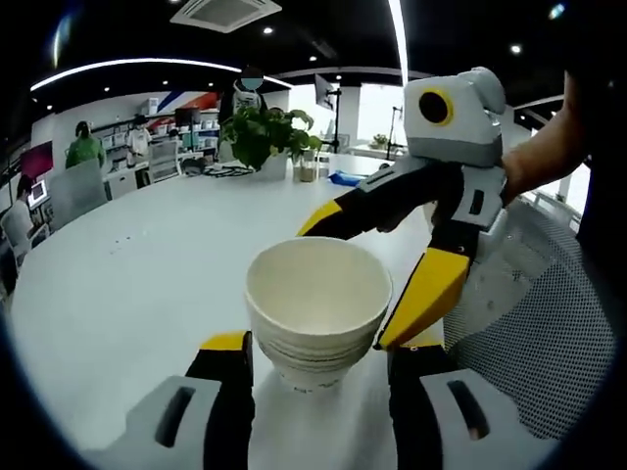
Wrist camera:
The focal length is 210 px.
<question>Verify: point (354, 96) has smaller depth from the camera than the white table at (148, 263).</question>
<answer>No.</answer>
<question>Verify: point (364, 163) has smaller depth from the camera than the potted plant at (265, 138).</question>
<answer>No.</answer>
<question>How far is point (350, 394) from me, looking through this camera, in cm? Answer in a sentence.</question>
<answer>Measured from the camera, point (350, 394) is 13.4 centimeters away.</answer>
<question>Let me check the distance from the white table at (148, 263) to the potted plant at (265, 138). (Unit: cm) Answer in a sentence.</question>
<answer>The 3D distance between the white table at (148, 263) and the potted plant at (265, 138) comes to 53.8 centimeters.</answer>
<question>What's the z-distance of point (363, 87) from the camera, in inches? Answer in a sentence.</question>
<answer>From where the picture was taken, point (363, 87) is about 178.8 inches away.</answer>
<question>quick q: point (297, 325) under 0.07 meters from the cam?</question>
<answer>No.</answer>
